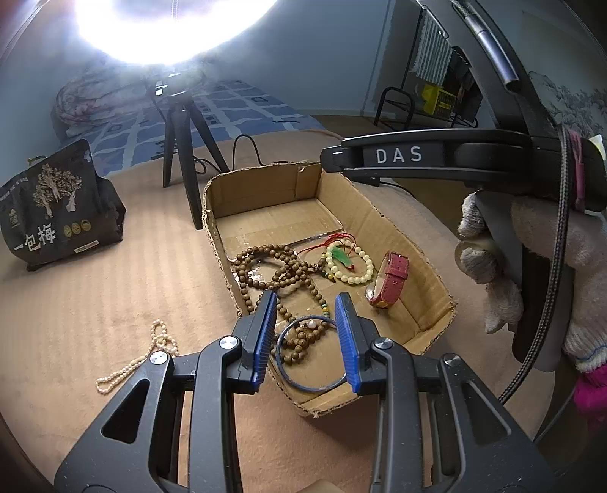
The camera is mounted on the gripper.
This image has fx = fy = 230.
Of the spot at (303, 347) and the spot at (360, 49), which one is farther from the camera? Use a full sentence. In this photo, of the spot at (360, 49) and the spot at (303, 347), the more distant one is the spot at (360, 49).
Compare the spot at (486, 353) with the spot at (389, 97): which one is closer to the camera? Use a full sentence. From the camera's viewpoint, the closer of the spot at (486, 353) and the spot at (389, 97) is the spot at (486, 353).
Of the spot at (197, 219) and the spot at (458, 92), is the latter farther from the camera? Yes
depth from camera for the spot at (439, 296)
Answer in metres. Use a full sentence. Relative to the camera, the spot at (439, 296) sits at a depth of 0.192 m.
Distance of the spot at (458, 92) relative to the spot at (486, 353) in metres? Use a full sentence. The segment joining the spot at (486, 353) and the spot at (458, 92) has a length of 2.423 m.
